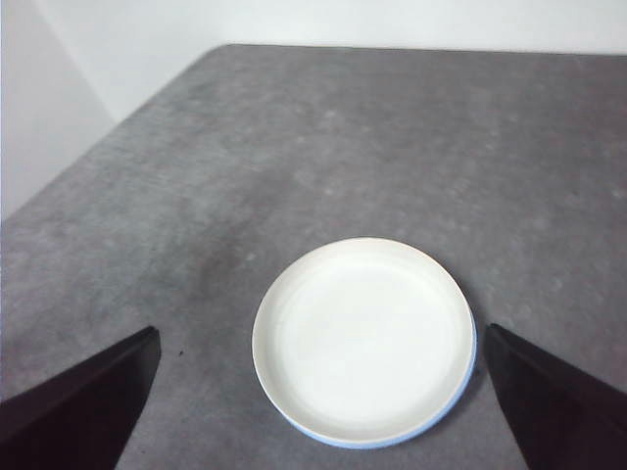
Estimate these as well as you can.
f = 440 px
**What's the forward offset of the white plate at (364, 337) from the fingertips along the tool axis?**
Looks like 25.9 cm.

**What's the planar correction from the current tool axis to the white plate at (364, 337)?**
Go 4.2 cm right and 17.7 cm down.

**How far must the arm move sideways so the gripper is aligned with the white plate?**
Something like 4.2 cm right.

